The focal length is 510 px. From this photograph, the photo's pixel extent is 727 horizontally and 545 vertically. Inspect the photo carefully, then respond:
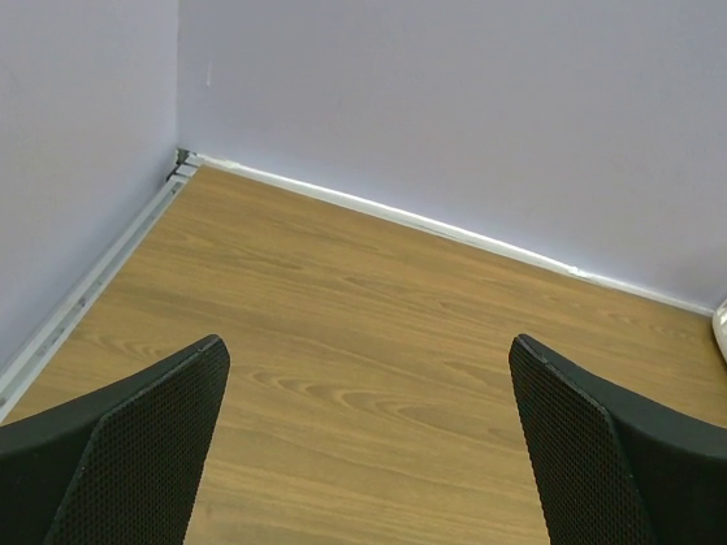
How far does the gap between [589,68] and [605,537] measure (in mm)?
631

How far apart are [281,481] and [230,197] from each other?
0.39m

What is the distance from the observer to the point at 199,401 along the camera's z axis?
0.13 metres

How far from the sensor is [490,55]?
0.60 m

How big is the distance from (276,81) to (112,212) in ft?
0.85

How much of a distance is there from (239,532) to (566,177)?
1.911ft

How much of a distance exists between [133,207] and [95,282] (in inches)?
5.68

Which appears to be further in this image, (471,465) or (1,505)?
(471,465)

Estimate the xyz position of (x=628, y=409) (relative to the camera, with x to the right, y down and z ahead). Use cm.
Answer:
(4.7, 2.4, 8.6)

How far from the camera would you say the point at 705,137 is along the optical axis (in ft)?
2.05

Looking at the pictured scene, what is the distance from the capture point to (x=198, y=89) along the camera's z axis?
689 millimetres

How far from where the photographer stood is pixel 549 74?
0.61 metres

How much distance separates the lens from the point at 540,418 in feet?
0.39

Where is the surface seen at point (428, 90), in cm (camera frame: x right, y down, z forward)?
(8.3, -23.0, 64.4)

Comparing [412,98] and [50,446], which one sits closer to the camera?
[50,446]

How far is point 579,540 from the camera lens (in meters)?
0.10

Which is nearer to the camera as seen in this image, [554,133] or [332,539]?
[332,539]

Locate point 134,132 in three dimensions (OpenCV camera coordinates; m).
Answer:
(-0.265, -0.163, 0.603)

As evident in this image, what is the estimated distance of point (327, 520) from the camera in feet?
1.32

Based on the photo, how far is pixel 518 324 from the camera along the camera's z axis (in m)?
0.64

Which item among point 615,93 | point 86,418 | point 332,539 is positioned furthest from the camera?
point 615,93

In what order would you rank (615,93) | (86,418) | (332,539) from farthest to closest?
(615,93), (332,539), (86,418)

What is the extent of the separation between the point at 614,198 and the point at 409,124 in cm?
30.6
